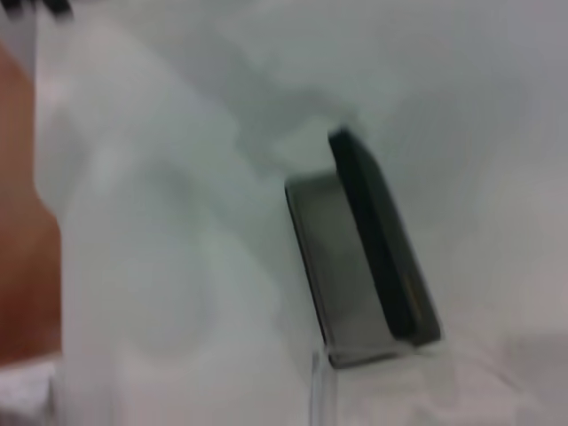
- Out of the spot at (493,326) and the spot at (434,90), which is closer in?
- the spot at (493,326)
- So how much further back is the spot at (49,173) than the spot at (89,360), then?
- 3.5in
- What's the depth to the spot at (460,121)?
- 19.7in
